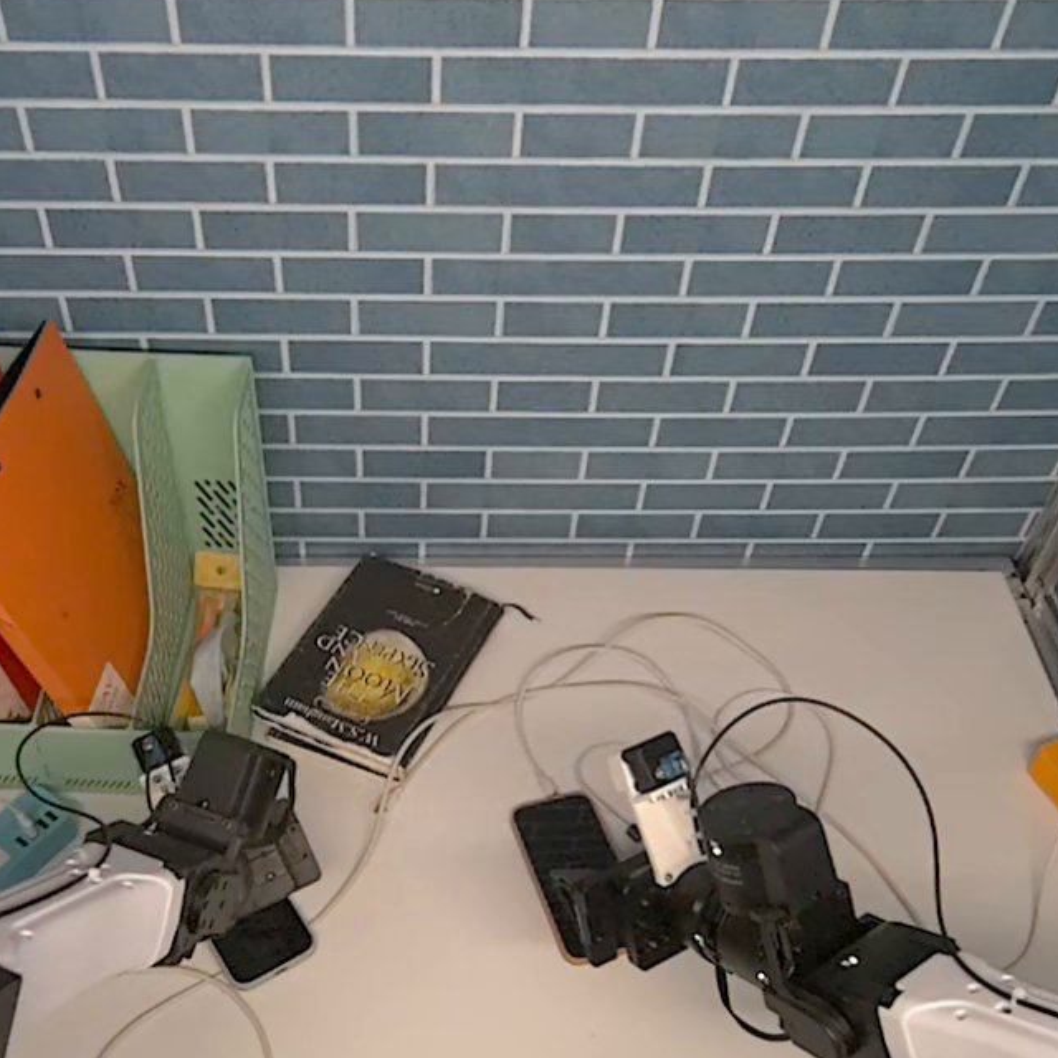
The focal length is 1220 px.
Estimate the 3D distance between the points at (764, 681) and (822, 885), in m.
0.49
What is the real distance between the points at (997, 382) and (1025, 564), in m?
0.24
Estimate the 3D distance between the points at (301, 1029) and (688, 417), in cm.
64.6
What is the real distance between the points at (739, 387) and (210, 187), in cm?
49.6
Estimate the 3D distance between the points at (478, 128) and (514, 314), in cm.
16.8
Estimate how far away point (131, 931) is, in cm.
63.8
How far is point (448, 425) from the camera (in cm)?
113.5
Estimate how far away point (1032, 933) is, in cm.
97.8
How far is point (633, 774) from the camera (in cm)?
79.0
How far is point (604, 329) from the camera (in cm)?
105.9
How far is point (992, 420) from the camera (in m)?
1.14
